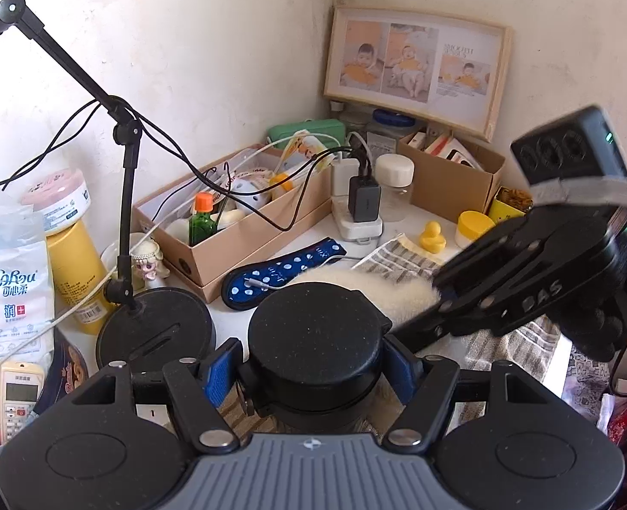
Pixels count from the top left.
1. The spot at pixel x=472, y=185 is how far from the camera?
48.6 cm.
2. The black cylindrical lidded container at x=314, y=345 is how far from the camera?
11.8 cm.
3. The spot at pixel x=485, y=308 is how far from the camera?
12.7 cm.
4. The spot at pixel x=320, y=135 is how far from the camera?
49.7 cm.
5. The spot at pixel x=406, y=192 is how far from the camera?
52.4 cm.
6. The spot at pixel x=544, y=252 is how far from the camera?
12.3 cm.
